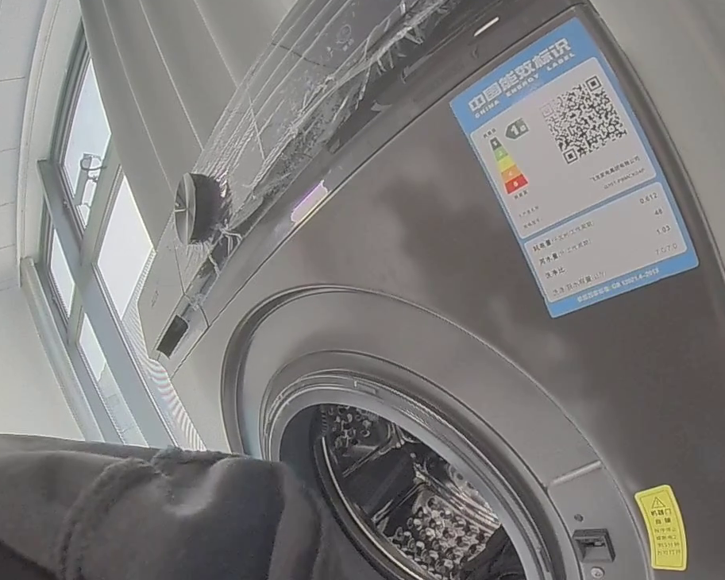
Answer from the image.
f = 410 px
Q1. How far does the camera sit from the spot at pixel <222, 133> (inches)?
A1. 12.5 inches

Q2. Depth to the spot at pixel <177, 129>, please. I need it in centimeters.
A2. 109.6 centimeters

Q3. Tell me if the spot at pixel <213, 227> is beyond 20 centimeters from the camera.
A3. Yes

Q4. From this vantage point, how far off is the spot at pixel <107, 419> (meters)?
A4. 3.337 meters

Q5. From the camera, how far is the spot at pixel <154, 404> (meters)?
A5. 2.446 meters

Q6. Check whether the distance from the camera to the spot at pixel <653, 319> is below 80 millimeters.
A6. No

